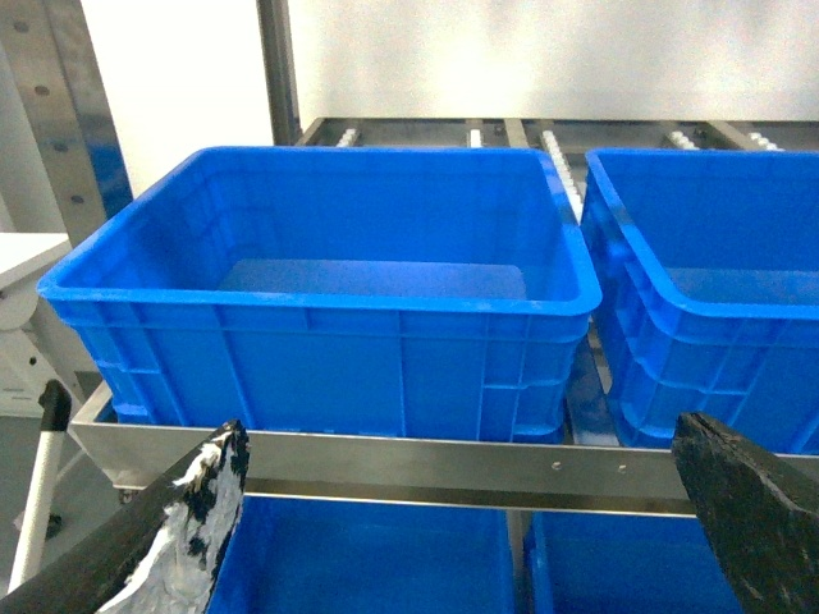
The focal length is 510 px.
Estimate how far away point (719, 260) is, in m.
0.67
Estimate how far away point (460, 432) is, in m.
0.45
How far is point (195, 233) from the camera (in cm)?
61.7
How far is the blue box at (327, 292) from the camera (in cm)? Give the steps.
True span ≈ 42.3 cm
Edge pixels: (40, 289), (599, 296)
Span in the image = √((599 − 40)² + (296 − 289)²) = 559 px
Depth = focal length × true span / span in the image = 510 × 42.3 / 559 = 38.6 cm
